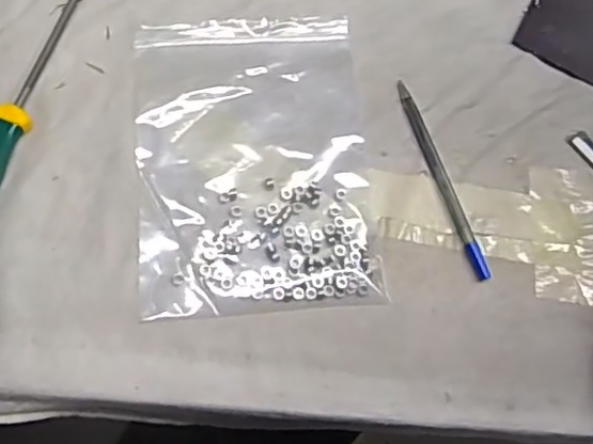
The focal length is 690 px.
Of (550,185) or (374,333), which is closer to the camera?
(374,333)

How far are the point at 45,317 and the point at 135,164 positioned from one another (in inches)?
4.25

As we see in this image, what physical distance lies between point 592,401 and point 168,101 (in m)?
0.319

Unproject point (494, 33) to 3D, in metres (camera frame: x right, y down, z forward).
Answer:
(0.140, -0.135, 0.490)

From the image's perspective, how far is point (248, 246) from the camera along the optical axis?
0.427m

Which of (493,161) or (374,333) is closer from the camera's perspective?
(374,333)

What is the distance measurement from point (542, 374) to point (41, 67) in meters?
0.371

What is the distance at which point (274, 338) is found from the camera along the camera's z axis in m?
0.414

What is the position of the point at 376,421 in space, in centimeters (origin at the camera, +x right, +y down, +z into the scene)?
(4.5, 11.4, 40.8)

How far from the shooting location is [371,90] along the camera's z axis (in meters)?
0.468

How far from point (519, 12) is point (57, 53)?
328 mm

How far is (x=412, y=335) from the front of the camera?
42.6cm

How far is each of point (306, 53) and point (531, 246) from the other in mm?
195

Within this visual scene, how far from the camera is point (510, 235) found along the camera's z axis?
452 millimetres

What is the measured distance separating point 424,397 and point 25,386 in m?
0.230

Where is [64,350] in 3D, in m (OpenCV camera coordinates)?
(-0.136, 0.075, 0.401)

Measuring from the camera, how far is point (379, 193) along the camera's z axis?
1.473ft

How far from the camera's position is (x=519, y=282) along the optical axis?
445mm

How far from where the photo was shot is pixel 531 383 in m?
0.424

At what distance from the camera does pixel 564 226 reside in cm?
45.6
